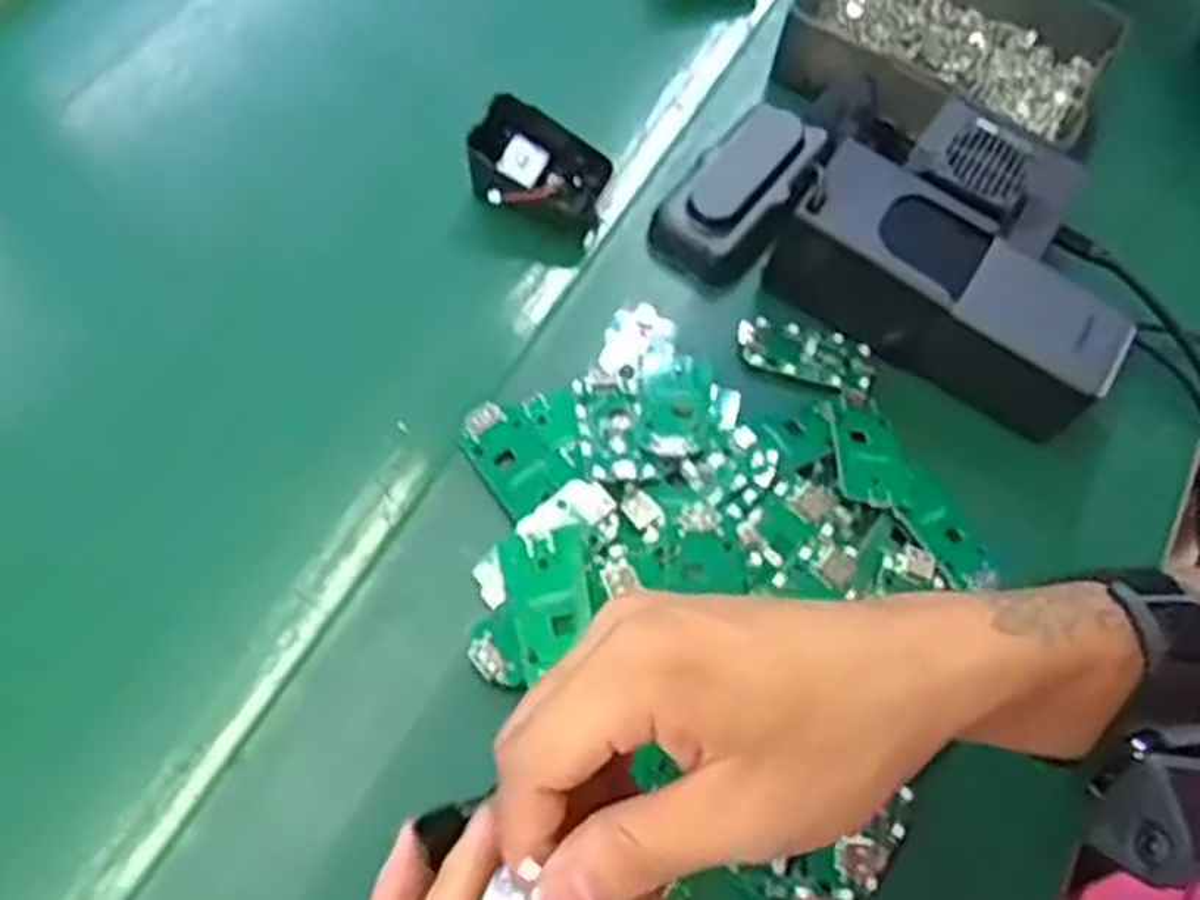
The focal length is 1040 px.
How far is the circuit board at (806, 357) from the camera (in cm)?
48.9
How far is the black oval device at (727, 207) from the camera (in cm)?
51.9
